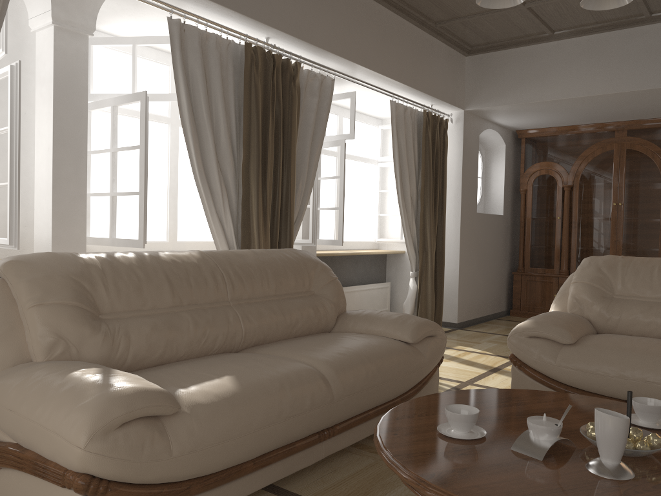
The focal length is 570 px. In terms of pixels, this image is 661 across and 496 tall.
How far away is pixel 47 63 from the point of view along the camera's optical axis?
3140 millimetres

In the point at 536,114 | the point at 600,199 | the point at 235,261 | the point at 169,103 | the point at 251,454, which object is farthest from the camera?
the point at 600,199

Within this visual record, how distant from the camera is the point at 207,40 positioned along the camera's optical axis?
11.5 ft

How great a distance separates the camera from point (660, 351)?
2769 mm

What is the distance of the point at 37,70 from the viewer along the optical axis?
3208 millimetres

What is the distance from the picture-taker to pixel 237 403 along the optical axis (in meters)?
1.91

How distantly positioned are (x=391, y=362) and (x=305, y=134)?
84.4 inches

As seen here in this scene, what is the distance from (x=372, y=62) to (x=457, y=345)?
8.43 ft

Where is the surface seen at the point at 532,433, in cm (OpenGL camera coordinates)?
(58, -53, -165)

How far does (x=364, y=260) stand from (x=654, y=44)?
3.33m

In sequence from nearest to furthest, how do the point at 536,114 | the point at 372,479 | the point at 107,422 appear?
the point at 107,422 → the point at 372,479 → the point at 536,114

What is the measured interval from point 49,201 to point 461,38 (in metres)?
4.11

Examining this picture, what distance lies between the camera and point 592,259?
3.60 meters

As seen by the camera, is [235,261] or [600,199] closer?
[235,261]

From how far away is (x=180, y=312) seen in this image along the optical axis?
242 cm

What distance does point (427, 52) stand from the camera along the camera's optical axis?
5.30m

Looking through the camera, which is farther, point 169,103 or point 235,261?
point 169,103

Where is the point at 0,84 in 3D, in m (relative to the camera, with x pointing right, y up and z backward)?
(-1.86, 0.92, -3.23)

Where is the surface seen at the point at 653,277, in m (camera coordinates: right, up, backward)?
(1.86, -0.17, -3.29)

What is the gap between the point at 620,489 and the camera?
1.41m

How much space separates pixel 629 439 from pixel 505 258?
18.4 ft

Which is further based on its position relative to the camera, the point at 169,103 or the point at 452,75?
the point at 452,75

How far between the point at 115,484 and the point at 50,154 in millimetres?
2170
